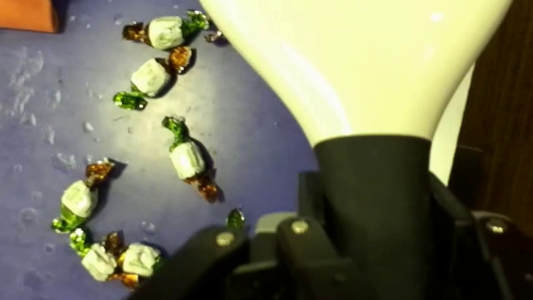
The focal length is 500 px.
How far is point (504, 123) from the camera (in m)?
1.026
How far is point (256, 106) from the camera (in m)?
0.337
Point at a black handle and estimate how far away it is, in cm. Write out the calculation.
Location: (375, 220)
Endpoints: (337, 228), (432, 219)
Span in pixels = sqrt((432 - 337)^2 + (228 - 219)^2) = 95 px
Actual span ≈ 2.7 cm
Distance = focal length * actual span / span in pixels = 500 * 2.7 / 95 = 14.2 cm
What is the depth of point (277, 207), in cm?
33.8
